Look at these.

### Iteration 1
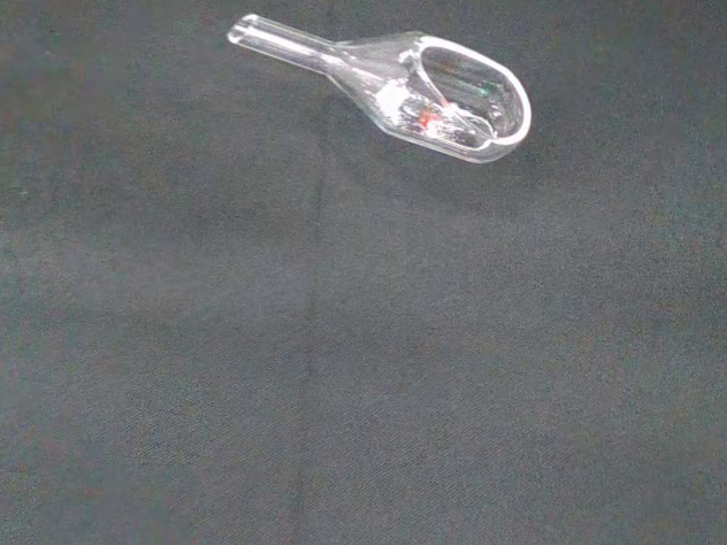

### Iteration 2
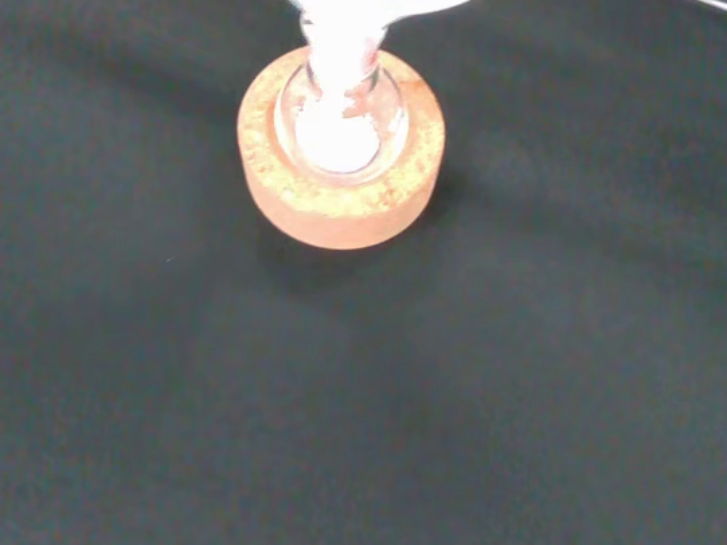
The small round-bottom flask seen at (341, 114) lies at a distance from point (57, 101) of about 0.13 m.
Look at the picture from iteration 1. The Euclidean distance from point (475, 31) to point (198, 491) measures 0.20 m.
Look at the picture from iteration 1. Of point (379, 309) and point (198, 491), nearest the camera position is point (198, 491).
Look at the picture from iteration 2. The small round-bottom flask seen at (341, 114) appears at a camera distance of 0.30 m.
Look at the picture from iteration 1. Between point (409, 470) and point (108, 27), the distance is 0.18 m.
